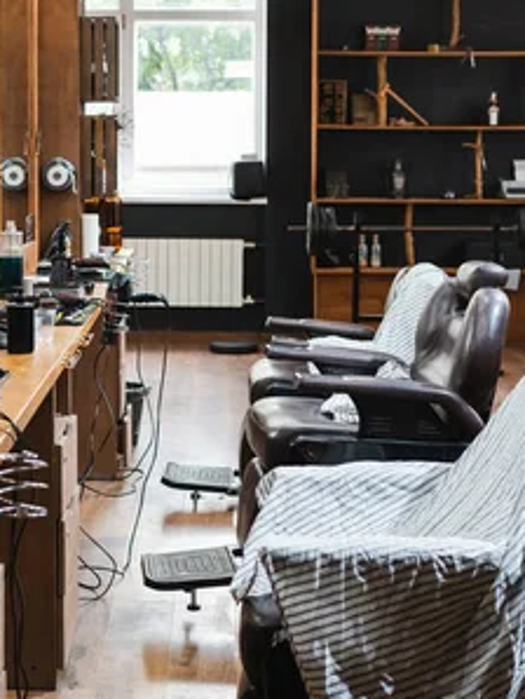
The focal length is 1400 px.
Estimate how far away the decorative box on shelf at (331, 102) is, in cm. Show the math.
Opposite edges: (333, 78), (333, 125)
Real size: about 32.9 cm
Size in the image = 125 - 78 = 47 px
Depth = focal length * real size / size in the image = 1400 * 32.9 / 47 = 980.0 cm
